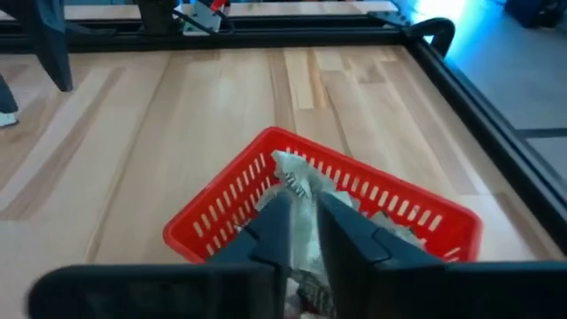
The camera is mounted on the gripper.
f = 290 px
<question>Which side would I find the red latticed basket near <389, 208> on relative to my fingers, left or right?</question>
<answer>right</answer>
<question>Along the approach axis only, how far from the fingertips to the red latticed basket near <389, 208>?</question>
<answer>~91 mm</answer>
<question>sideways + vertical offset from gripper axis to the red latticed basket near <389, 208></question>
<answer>69 mm right and 54 mm down</answer>
